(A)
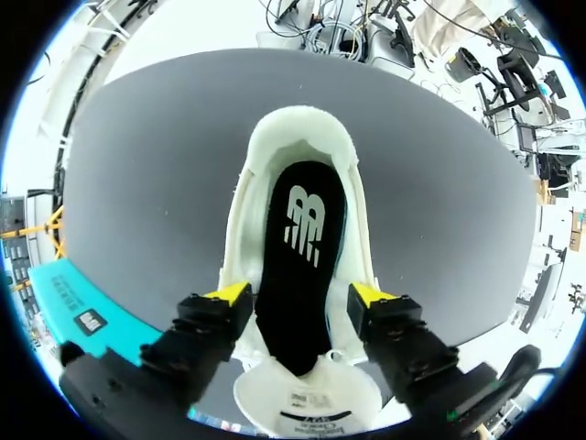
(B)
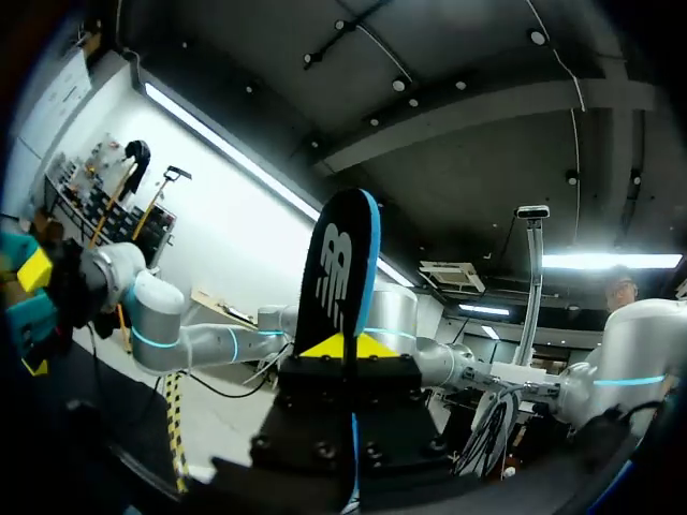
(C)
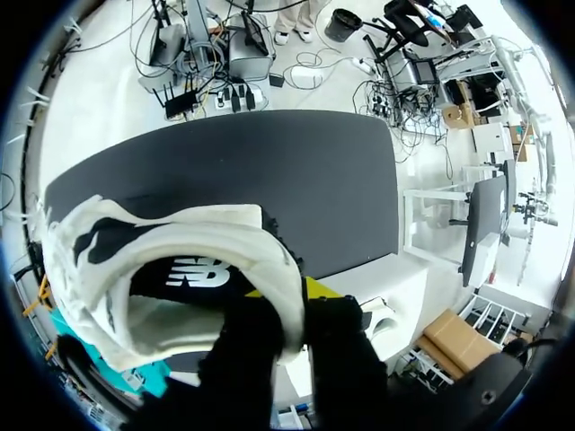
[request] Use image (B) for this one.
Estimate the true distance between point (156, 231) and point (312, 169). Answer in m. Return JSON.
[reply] {"estimate_m": 2.253}
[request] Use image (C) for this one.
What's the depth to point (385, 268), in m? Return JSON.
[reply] {"estimate_m": 0.416}
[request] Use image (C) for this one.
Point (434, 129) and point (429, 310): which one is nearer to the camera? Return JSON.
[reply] {"estimate": "point (434, 129)"}
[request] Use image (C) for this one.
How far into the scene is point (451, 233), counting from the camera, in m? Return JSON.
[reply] {"estimate_m": 1.674}
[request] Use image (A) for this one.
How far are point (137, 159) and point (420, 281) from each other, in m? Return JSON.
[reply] {"estimate_m": 0.398}
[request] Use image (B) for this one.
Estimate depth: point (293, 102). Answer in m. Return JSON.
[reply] {"estimate_m": 2.412}
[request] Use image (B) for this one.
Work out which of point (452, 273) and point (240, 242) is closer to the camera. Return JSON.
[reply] {"estimate": "point (240, 242)"}
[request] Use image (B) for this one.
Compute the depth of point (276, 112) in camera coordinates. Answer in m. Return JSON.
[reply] {"estimate_m": 2.561}
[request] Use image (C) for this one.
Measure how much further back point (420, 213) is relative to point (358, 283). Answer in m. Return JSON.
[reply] {"estimate_m": 1.101}
